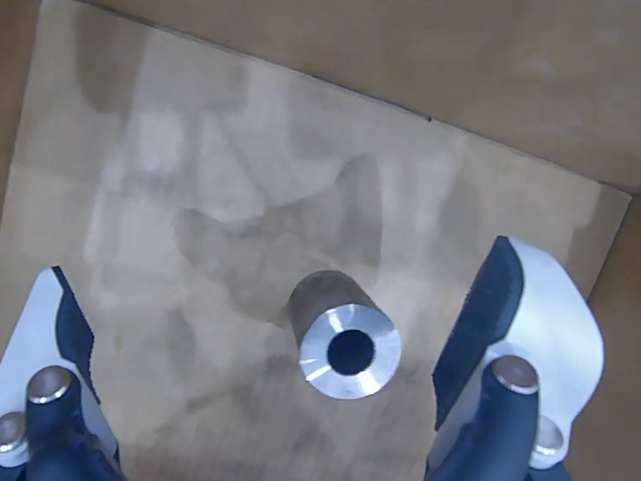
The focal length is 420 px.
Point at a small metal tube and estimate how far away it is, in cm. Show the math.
Position in the image: (348, 351)
Edge pixels: (302, 371), (374, 304)
Apparent size = sqrt((374 - 302)**2 + (371 - 304)**2) = 98 px
True size ~ 3.6 cm
Depth = focal length * true size / apparent size = 420 * 3.6 / 98 = 15.4 cm
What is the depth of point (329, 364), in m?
0.16
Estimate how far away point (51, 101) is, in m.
0.18
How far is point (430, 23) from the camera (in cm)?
9.7
